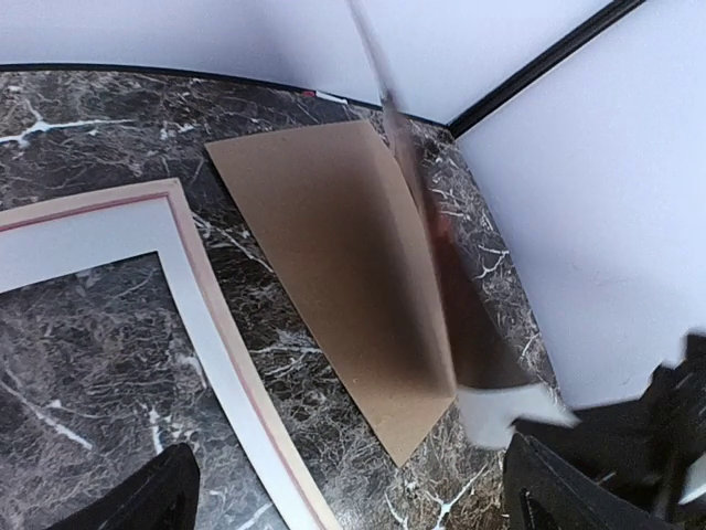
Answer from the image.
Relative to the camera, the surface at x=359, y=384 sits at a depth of 37.4 centimeters.
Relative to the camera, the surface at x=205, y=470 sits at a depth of 25.7 centimeters.
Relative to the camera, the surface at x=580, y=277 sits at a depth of 66.2 centimeters.
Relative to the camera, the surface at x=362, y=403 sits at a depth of 36.7 centimeters.
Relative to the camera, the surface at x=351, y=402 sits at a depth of 36.6 centimeters.
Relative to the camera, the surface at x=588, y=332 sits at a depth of 65.4 centimeters.
